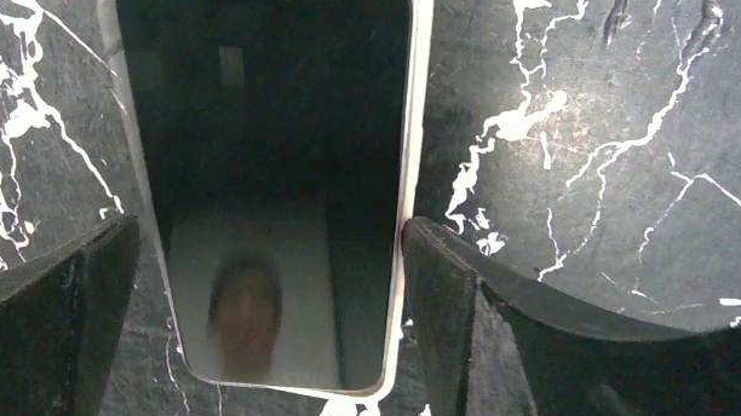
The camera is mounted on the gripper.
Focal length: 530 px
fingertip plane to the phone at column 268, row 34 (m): 0.03
